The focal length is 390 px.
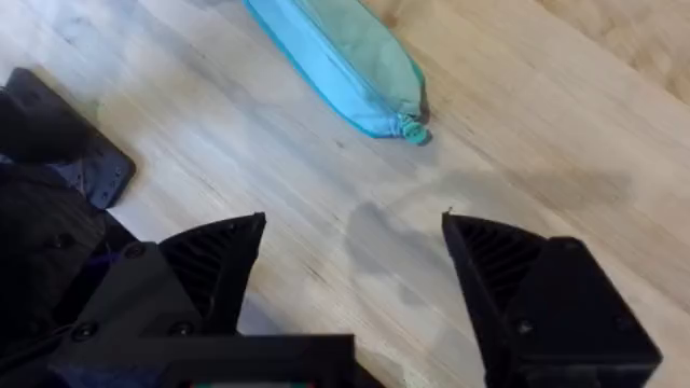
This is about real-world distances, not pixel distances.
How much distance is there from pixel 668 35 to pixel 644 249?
0.609 ft

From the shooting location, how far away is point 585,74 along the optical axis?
350mm

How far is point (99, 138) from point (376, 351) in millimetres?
401

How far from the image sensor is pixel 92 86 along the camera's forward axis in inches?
18.42

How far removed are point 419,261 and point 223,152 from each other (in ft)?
0.80

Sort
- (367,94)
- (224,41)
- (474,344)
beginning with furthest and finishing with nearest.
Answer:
(224,41) → (474,344) → (367,94)

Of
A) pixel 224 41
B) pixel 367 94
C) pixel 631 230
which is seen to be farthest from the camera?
pixel 224 41

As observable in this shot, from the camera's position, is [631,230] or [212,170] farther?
[212,170]

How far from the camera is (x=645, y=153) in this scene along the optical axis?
1.130 feet

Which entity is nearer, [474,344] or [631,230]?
[631,230]

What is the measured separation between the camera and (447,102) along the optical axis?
379mm

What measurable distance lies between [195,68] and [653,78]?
0.44 m

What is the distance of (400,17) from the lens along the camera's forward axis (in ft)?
1.25

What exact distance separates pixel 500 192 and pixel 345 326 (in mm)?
213

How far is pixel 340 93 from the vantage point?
1.131 ft

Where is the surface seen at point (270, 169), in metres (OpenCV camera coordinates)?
(-0.086, -0.020, 0.427)

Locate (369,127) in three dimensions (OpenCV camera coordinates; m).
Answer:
(0.017, -0.054, 0.347)

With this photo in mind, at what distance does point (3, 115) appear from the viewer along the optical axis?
0.36 metres

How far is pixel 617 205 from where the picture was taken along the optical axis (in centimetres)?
35.2

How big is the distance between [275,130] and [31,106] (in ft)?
1.01

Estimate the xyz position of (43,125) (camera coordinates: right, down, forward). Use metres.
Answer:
(-0.322, -0.066, 0.414)

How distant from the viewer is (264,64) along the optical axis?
0.42m
